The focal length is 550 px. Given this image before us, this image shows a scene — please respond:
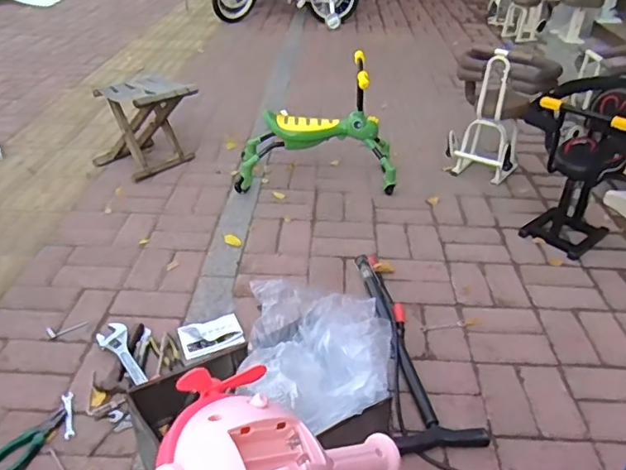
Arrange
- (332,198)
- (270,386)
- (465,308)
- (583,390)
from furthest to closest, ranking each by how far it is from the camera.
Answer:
(332,198), (465,308), (583,390), (270,386)

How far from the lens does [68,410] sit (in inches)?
43.98

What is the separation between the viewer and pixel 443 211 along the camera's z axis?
1804 millimetres

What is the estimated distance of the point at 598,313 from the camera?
1397mm

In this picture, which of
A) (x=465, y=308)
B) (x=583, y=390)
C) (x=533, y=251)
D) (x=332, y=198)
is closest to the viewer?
(x=583, y=390)

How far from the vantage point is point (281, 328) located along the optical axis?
1.062 m

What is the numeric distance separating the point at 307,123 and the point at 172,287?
2.329 feet

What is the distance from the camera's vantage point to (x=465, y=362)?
1.258 metres

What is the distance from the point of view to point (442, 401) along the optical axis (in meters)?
1.152

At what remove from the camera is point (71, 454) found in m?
1.046

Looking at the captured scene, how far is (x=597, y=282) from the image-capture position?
150.5 centimetres

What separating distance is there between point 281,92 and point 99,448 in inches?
77.41

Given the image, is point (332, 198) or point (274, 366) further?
point (332, 198)

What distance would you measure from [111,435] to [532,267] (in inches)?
45.75

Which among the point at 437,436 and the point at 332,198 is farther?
the point at 332,198

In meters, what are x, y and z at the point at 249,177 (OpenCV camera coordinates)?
(-0.215, -0.194, 1.848)

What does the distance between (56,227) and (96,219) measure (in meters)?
0.113

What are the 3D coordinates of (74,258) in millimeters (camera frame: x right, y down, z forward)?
(-664, 65, 1524)

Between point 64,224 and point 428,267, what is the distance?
3.569 feet

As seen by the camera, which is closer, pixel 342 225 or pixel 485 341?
pixel 485 341

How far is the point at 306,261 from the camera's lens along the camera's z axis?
1.552m

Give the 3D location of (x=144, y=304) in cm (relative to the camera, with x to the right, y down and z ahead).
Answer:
(-43.5, 18.0, 141.4)

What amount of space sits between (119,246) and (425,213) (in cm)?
95.4
